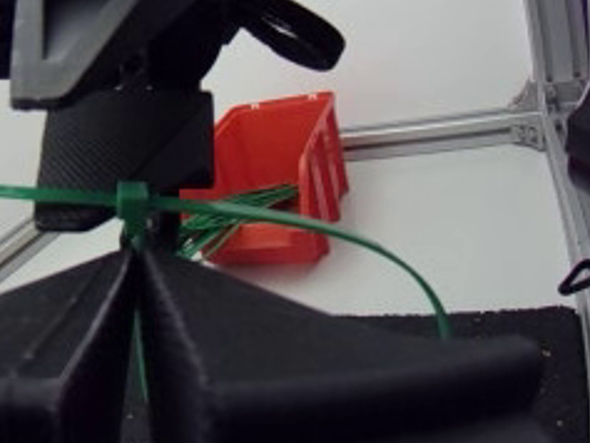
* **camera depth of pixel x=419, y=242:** 59 centimeters.
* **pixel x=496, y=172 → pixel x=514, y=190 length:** 5 centimeters.
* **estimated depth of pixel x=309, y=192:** 55 centimeters.
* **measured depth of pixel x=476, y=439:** 4 centimeters.
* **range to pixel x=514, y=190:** 63 centimeters.
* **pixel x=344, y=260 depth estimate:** 59 centimeters.
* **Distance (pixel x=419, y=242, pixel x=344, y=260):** 8 centimeters.
